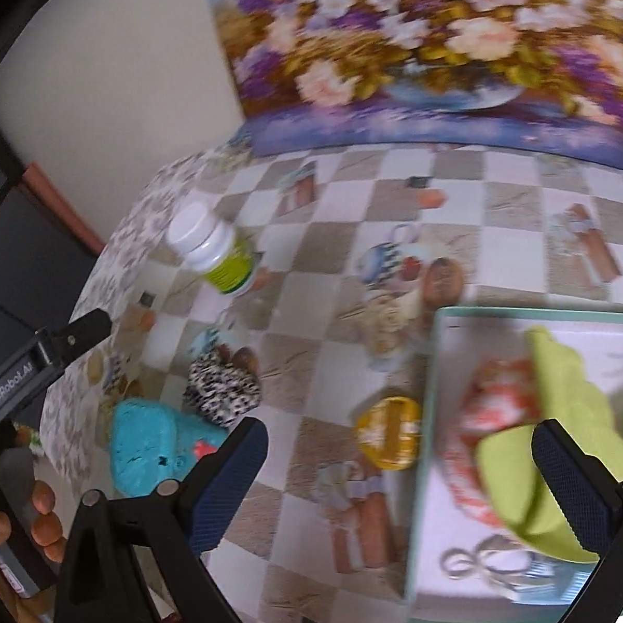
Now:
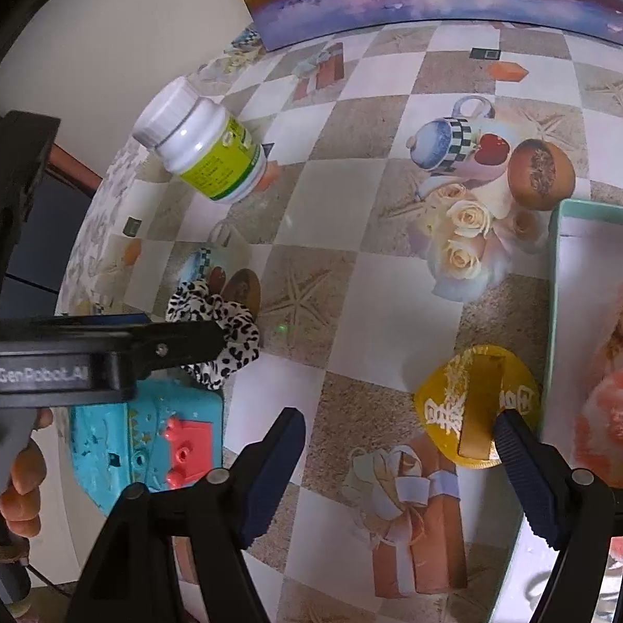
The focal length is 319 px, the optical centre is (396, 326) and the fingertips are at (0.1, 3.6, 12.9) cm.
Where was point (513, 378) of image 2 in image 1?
[412, 415]
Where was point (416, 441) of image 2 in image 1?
[359, 457]
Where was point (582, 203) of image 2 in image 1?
[455, 308]
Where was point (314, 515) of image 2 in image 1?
[294, 512]
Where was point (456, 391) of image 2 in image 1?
[379, 423]
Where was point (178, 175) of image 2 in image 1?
[199, 274]
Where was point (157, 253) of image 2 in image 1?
[172, 326]
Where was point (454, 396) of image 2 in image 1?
[377, 426]
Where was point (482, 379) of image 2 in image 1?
[395, 416]
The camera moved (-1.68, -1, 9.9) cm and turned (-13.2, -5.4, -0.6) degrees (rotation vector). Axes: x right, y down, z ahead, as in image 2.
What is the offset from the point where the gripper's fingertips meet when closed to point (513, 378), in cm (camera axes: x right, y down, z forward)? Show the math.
In image 1: (412, 415)
Lens distortion: too large to triangulate
Depth: about 12.0 cm
Right of the camera: about 4.6 cm
Down from the camera: about 2.1 cm
From the fingertips = (right, down, depth) - fingertips = (4.6, 2.1, 12.0) - (0.1, 3.6, 12.9) = (4.5, -1.5, -0.9) cm
Between the fingers? maybe
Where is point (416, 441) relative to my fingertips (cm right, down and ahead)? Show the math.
In image 1: (359, 457)
Lens distortion: too large to triangulate
Depth: about 14.3 cm
Right of the camera: about 0.9 cm
Down from the camera: about 5.4 cm
From the fingertips = (right, down, depth) - fingertips = (0.9, 5.4, 14.3) - (0.1, 3.6, 12.9) = (0.8, 1.8, 1.4) cm
Between the fingers? no
